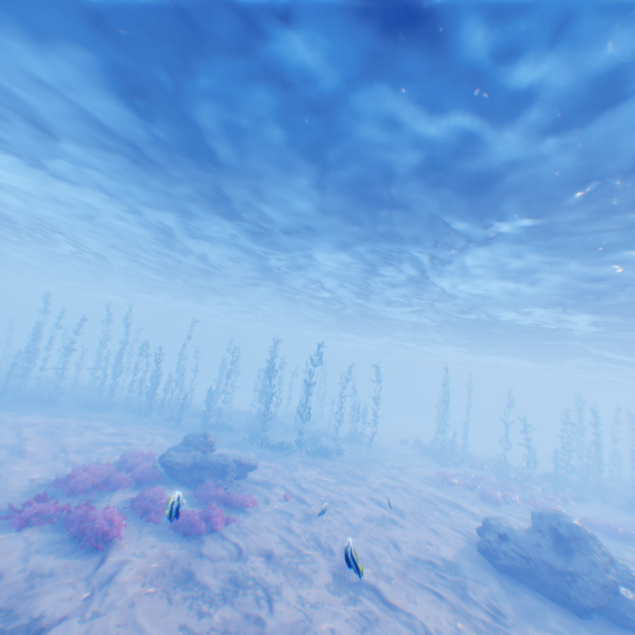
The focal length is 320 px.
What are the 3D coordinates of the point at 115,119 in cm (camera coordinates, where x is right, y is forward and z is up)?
(-689, 1083, 675)

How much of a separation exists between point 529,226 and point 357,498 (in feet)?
47.1

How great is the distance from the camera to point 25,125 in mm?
12055

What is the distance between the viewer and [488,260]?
16250 mm

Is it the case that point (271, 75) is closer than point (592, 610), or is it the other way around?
point (271, 75)

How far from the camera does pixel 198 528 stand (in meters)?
9.79

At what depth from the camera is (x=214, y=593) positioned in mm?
7559

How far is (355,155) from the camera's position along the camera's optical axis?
10469 millimetres

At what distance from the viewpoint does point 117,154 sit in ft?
42.1

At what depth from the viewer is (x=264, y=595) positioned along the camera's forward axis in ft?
25.6

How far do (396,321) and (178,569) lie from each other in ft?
98.1

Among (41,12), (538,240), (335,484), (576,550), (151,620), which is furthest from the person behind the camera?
(335,484)

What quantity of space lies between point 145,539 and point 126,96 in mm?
13226

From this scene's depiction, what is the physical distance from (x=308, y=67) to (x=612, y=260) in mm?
15191

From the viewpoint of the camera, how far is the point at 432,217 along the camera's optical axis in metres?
13.3

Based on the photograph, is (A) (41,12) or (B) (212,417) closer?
(A) (41,12)

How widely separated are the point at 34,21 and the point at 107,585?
44.7ft

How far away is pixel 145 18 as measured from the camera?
287 inches

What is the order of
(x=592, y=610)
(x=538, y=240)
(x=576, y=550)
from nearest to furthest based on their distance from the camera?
(x=592, y=610) → (x=576, y=550) → (x=538, y=240)

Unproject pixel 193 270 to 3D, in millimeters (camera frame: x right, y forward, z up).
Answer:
(-11113, 28562, 4240)

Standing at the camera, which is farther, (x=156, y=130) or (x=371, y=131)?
(x=156, y=130)

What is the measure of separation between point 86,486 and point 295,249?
14723 millimetres

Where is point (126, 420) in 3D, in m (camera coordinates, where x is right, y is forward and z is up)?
(-13.68, 22.73, -7.35)
